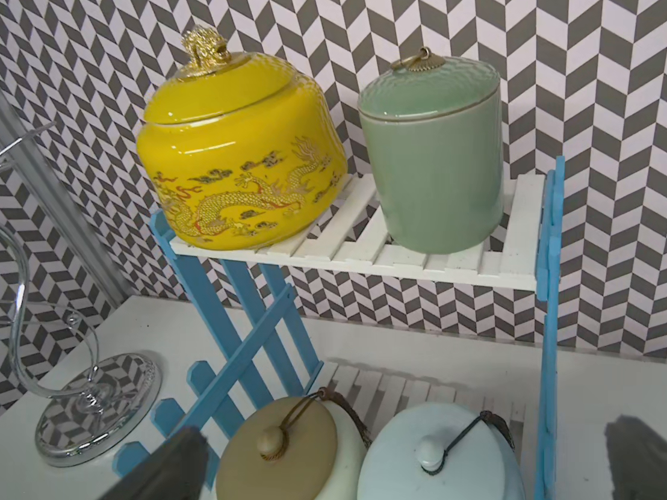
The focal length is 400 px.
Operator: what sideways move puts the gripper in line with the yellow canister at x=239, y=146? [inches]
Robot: 3.5 inches to the left.
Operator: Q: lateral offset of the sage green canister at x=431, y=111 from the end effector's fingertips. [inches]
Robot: 0.7 inches to the right.
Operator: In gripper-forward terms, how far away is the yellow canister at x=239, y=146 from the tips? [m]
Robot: 0.159 meters.
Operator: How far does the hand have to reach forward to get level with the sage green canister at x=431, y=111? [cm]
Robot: 13.0 centimeters.
